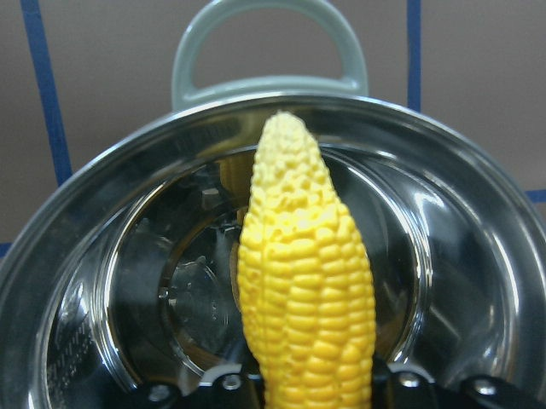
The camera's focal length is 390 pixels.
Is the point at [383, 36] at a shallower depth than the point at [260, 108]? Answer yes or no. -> no
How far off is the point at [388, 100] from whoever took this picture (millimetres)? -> The depth is 273 mm.
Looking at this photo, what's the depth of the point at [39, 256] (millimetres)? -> 134 mm, roughly.
